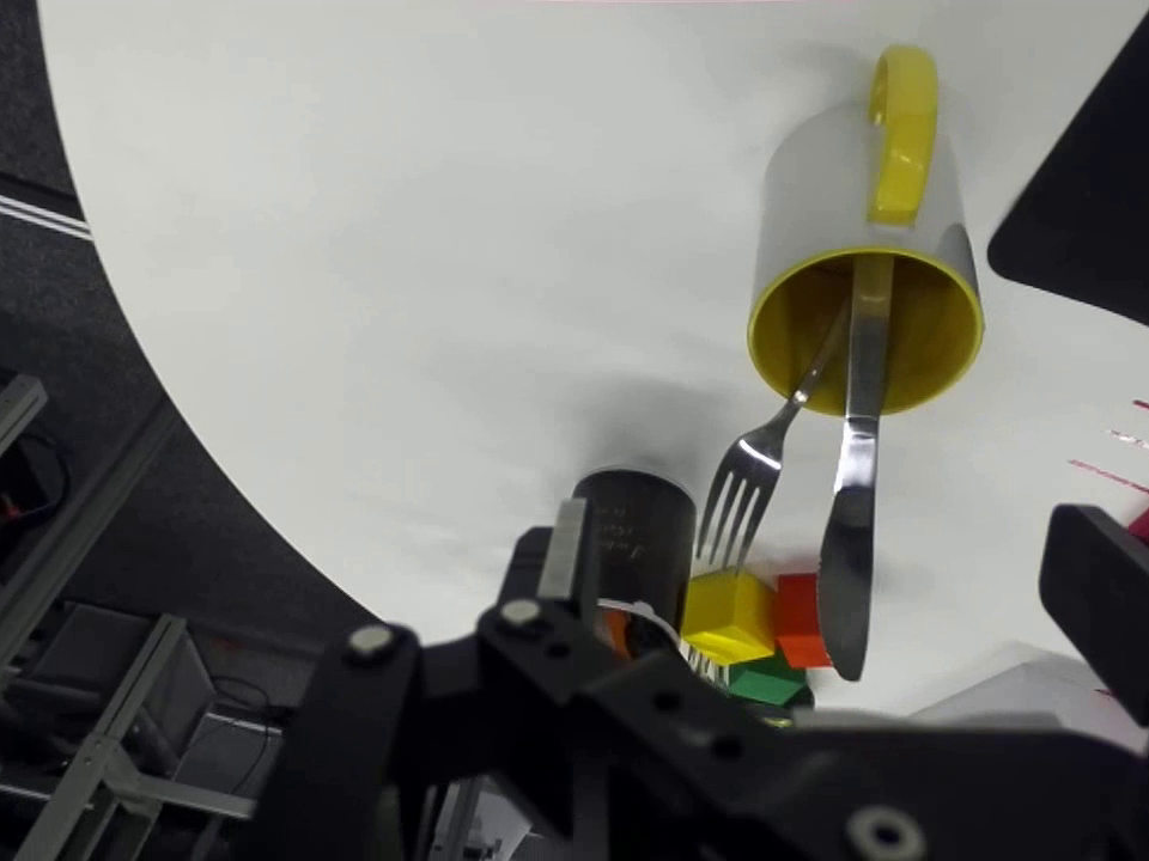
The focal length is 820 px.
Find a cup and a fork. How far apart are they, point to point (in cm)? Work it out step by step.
Cup: at (863, 189), depth ~ 27.9 cm
Fork: at (751, 462), depth ~ 32.1 cm
Gap across the image ~ 10.1 cm
Depth gap = 32.1 - 27.9 = 4.2 cm
Straight-line distance = sqrt(gap across the image**2 + depth gap**2) = sqrt(10.1**2 + 4.2**2) = 10.9 cm
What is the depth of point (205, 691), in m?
3.013
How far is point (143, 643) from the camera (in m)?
2.697
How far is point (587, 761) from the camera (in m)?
0.097
